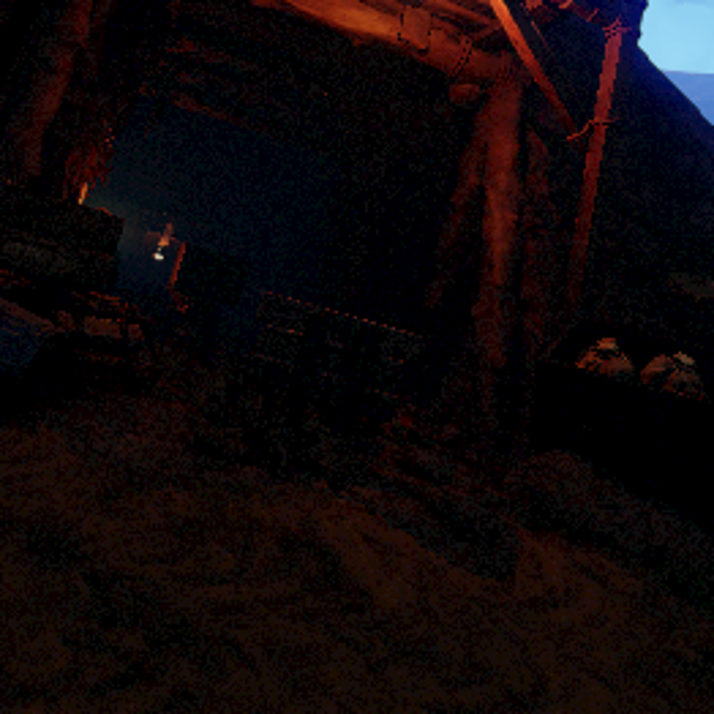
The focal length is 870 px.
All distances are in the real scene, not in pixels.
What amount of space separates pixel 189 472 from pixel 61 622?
1.95m

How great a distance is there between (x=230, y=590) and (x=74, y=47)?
597 centimetres

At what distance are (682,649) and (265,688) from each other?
8.85ft

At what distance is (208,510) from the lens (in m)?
4.73

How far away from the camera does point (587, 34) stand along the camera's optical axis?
40.0ft

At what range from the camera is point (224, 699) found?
2929 millimetres

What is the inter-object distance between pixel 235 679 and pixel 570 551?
3.35 m

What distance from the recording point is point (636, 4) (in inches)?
301

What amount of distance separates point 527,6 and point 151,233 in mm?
19295

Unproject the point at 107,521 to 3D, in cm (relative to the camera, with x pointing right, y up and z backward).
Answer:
(-115, -73, -422)

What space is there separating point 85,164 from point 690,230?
761 cm

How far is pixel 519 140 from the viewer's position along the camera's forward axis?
31.1ft

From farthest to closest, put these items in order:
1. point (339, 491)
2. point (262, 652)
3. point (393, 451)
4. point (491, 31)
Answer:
point (491, 31) → point (393, 451) → point (339, 491) → point (262, 652)

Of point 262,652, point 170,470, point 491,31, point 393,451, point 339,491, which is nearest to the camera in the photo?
point 262,652

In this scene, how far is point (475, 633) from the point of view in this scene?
14.1ft

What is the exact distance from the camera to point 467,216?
10.2m

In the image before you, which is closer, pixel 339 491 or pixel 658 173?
pixel 339 491

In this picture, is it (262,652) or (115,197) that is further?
(115,197)

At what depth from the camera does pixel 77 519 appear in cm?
411

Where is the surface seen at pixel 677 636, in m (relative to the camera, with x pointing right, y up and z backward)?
(1.74, -1.47, -4.93)

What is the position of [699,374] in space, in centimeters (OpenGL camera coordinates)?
(273, -10, -696)

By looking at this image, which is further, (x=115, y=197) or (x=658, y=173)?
(x=115, y=197)

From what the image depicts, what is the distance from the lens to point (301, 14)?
30.2 feet
